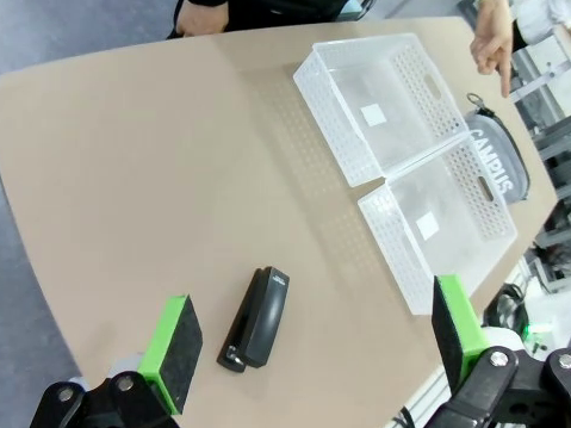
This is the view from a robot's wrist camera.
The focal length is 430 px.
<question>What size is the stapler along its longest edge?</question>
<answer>12.1cm</answer>
